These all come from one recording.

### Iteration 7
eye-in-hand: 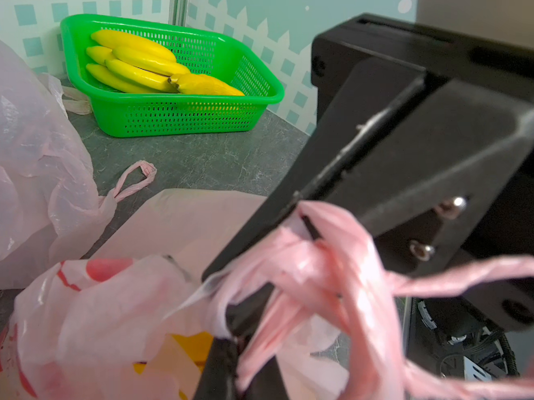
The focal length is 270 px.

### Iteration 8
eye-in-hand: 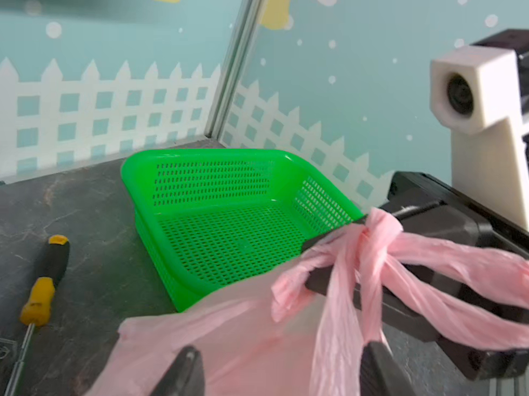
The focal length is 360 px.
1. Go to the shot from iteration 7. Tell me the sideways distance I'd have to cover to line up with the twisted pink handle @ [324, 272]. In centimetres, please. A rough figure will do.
right: 2
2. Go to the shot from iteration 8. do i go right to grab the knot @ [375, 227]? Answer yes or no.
yes
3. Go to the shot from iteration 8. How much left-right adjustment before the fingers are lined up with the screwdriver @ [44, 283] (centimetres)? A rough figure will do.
left: 26
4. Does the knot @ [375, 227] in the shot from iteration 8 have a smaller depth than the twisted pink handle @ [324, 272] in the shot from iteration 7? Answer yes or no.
no
